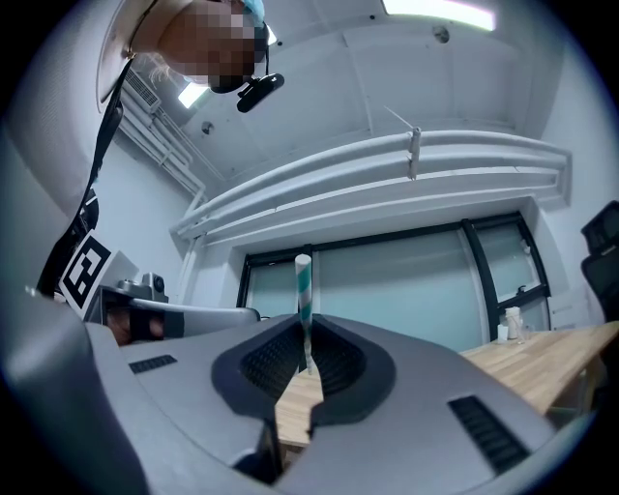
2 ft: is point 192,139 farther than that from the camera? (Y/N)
Y
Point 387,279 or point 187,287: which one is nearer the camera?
point 387,279
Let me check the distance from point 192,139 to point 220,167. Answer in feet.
2.2 ft
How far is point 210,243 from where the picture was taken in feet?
6.4 ft
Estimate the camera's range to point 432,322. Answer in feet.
2.9 ft
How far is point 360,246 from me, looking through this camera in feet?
4.7 ft
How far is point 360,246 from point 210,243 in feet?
6.9 ft
